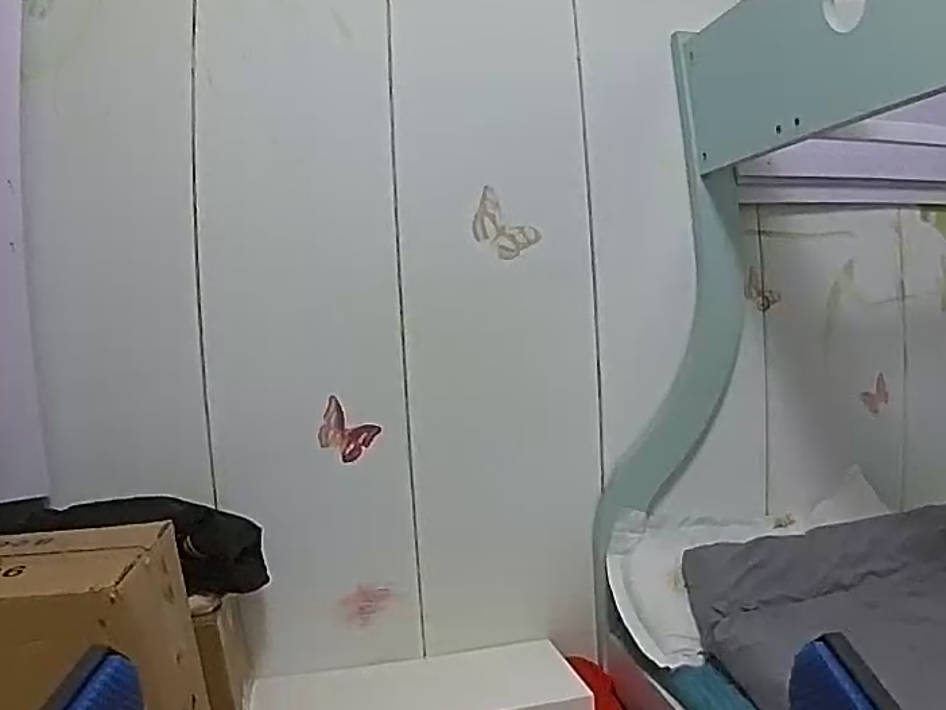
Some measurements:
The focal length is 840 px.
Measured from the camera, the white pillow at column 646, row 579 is 1606 mm away.
